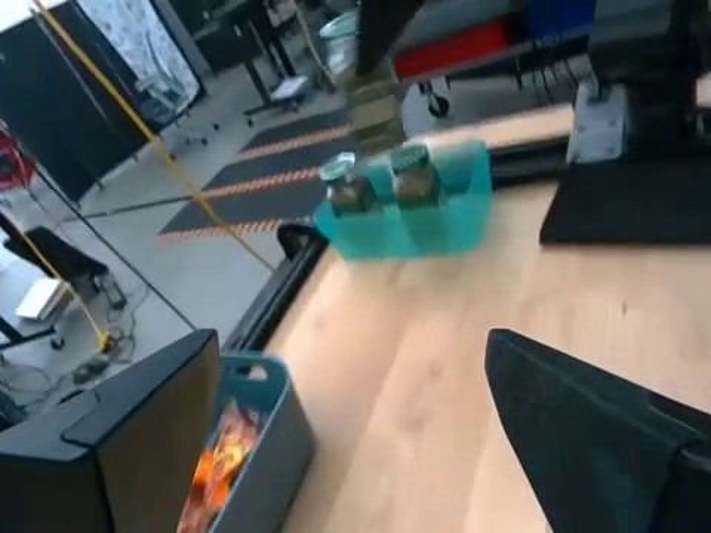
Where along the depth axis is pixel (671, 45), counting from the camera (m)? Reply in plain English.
The range from the camera to pixel (671, 45) is 0.42 m.
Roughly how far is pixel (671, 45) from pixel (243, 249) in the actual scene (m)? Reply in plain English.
The real-world distance between pixel (671, 45) and pixel (243, 249) is approximately 2.47 m.
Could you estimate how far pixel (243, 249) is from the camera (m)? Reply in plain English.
In camera coordinates, pixel (243, 249) has a depth of 2.72 m.
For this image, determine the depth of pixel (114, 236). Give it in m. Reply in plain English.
Pixel (114, 236) has a depth from the camera of 3.83 m.
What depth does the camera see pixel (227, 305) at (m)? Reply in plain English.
The photo places pixel (227, 305) at a depth of 2.31 m.
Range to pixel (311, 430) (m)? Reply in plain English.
From the lens, pixel (311, 430) is about 0.41 m away.
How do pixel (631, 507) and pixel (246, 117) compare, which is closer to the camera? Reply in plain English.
Between pixel (631, 507) and pixel (246, 117), the lens is nearest to pixel (631, 507).
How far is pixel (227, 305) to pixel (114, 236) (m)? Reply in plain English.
distance from pixel (227, 305) to pixel (114, 236) is roughly 2.10 m
